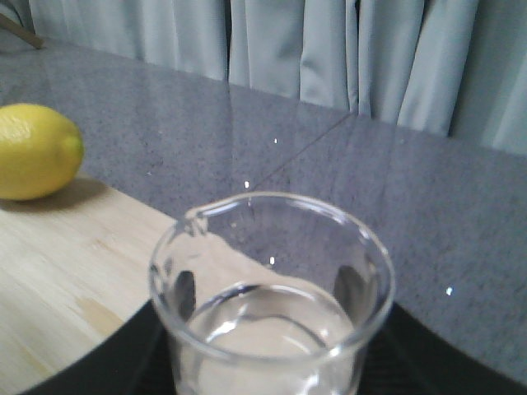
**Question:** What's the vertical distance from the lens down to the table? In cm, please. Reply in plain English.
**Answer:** It's 19.0cm up.

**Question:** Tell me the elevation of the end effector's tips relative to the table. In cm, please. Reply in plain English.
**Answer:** The drop is 10.2cm.

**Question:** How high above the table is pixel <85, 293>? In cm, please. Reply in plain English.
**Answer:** Its height is 2.0cm.

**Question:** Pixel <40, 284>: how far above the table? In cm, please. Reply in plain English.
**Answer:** It's 2.0cm up.

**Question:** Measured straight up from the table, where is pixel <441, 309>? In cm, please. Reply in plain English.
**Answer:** Its height is 0.0cm.

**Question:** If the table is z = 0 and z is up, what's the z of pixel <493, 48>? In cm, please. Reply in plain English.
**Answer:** It's 10.4cm up.

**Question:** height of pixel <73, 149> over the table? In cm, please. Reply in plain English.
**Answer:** Its height is 6.1cm.

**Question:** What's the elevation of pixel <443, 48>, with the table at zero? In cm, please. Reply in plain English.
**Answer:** It's 10.0cm up.

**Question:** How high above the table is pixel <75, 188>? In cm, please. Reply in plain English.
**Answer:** It's 2.2cm up.

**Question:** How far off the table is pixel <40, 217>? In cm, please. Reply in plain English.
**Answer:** Its height is 2.2cm.

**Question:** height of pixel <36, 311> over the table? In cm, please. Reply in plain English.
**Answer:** It's 2.0cm up.

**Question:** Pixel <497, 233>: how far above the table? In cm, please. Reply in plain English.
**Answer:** Its height is 0.0cm.

